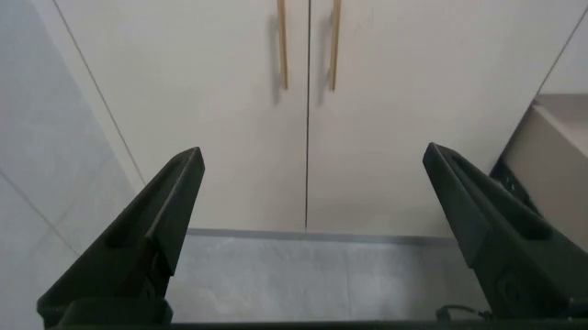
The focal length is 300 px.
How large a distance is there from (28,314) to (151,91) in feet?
1.366

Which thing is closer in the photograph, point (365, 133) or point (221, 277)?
point (365, 133)

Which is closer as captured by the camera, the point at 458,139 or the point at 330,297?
the point at 458,139

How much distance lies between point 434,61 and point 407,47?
53 mm

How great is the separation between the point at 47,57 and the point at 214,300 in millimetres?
636

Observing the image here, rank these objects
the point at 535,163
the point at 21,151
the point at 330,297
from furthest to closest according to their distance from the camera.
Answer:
the point at 330,297 → the point at 535,163 → the point at 21,151

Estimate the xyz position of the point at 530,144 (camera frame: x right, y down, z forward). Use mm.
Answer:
(448, -40, 541)

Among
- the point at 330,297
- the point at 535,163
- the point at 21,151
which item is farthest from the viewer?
the point at 330,297

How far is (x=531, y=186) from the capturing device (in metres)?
0.537

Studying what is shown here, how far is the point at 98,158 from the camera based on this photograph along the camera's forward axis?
603 mm

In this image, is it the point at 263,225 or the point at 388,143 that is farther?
the point at 263,225

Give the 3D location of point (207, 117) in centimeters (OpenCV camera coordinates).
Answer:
(-15.9, -9.3, 57.2)

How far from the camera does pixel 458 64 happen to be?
47.5cm

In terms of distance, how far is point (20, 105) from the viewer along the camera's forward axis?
0.448 meters

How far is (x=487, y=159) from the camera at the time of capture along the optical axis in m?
0.601

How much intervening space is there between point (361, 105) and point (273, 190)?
286mm

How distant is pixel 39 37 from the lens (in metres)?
0.469

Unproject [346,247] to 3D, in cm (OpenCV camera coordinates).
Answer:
(16.9, 24.4, 88.3)

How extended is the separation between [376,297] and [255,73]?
2.097 feet

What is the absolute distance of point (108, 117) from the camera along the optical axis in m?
0.585

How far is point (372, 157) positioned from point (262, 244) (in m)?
0.454

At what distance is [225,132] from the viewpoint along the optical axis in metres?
0.593

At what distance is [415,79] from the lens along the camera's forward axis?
49.6cm
